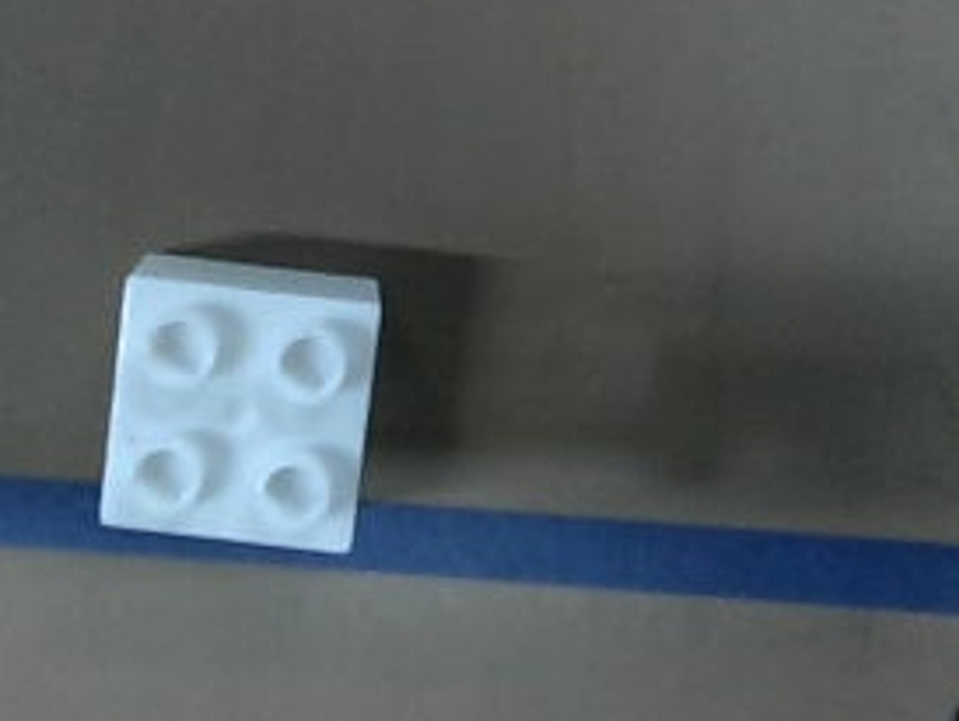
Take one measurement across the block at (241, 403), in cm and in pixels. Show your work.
Actual size: about 3.1 cm
Edge pixels: (116, 388), (366, 418)
Apparent size = sqrt((366 - 116)^2 + (418 - 388)^2) = 252 px
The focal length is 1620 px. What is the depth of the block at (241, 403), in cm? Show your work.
Distance from the camera = focal length * actual size / apparent size = 1620 * 3.1 / 252 = 19.9 cm
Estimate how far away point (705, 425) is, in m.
0.22
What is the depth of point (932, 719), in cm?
22.1
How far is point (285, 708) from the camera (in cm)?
22.4
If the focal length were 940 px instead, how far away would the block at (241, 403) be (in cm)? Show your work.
Distance from the camera = focal length * actual size / apparent size = 940 * 3.1 / 252 = 11.6 cm
